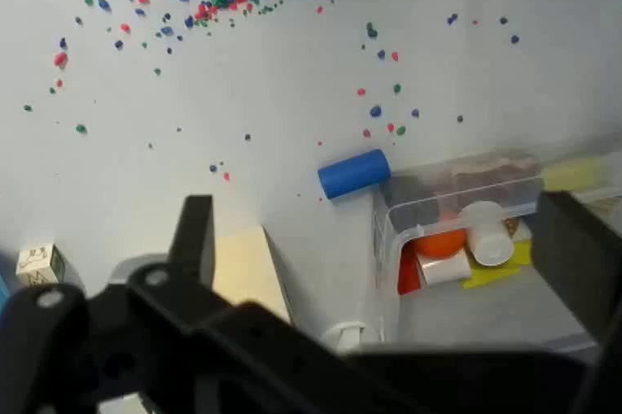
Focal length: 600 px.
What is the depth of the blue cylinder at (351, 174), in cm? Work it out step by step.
True size ~ 6.4 cm
Edges: (322, 185), (387, 162)
Apparent size = sqrt((387 - 322)**2 + (185 - 162)**2) = 69 px
Distance from the camera = focal length * true size / apparent size = 600 * 6.4 / 69 = 55.7 cm
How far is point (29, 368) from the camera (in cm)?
9.0
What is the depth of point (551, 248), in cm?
15.1
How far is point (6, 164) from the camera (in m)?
0.497
